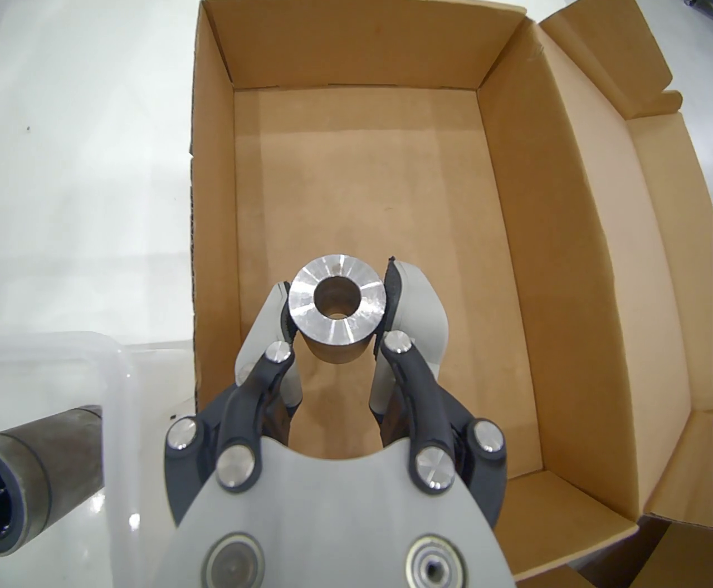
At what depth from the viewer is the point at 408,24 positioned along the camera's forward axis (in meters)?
0.161

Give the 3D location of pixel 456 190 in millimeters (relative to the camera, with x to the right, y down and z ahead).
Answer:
(83, -71, 201)

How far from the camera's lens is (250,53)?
0.171 metres

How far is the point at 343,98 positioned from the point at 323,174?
0.068m

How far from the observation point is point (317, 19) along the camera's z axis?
155mm

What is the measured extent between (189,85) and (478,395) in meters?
0.317

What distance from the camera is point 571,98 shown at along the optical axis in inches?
6.07

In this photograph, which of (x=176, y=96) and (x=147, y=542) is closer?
(x=147, y=542)

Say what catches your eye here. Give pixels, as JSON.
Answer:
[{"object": "bush", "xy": [338, 303]}]

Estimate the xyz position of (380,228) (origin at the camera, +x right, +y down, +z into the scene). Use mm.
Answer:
(23, -39, 191)

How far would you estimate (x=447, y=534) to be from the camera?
4.7 centimetres

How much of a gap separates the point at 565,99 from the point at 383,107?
12.3cm

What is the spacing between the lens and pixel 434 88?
21.3 centimetres

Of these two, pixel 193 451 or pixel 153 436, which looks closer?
pixel 193 451

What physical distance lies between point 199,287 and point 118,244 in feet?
0.370

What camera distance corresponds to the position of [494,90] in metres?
0.195

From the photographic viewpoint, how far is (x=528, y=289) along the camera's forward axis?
183mm

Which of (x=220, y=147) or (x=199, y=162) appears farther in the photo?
(x=220, y=147)
